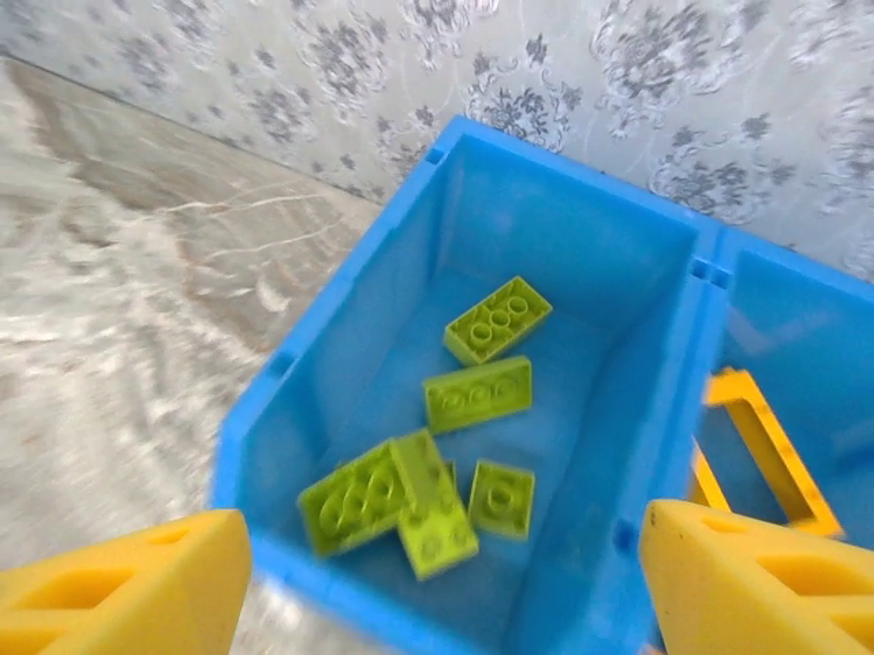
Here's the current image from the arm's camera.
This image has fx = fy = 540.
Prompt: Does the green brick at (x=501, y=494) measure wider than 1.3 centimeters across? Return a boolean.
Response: True

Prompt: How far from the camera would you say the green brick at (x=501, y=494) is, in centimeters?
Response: 27.9 centimeters.

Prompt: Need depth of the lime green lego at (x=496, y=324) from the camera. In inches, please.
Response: 13.3 inches.

